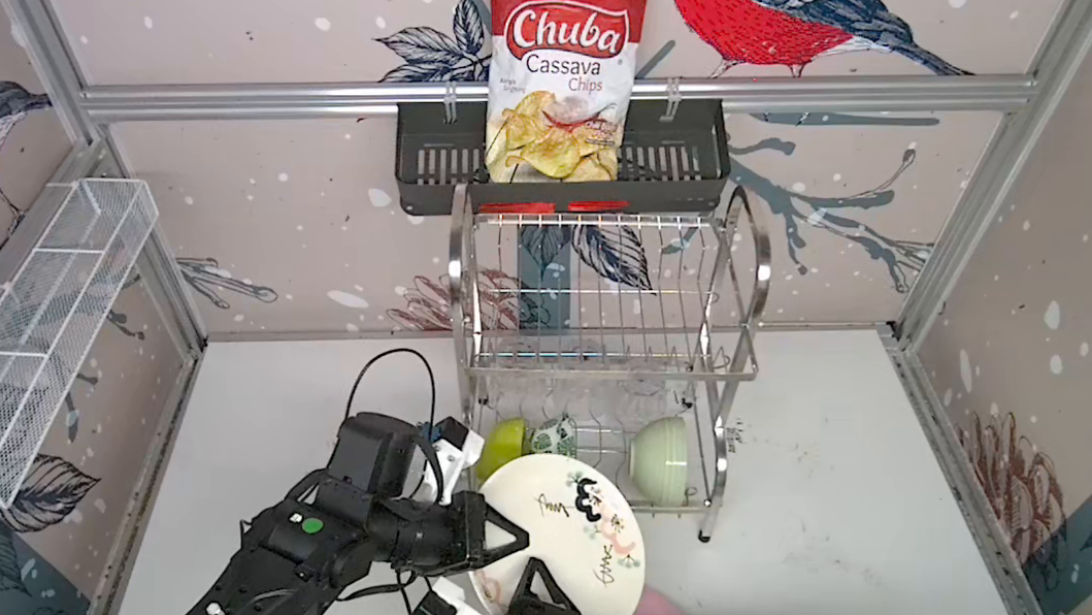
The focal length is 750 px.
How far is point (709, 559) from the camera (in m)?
0.976
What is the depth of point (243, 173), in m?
1.060
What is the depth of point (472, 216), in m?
0.900
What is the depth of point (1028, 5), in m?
0.891
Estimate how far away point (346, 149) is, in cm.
102.8
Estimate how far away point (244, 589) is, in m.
0.520
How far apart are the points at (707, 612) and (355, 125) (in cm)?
78.1
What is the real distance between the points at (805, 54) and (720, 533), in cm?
62.1
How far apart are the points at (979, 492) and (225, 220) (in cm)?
117.9
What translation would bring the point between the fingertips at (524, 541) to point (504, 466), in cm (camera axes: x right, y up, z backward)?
-2.0, 7.5, 0.1
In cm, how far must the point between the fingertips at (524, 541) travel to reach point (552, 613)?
10.8
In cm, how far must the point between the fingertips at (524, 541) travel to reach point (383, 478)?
19.3
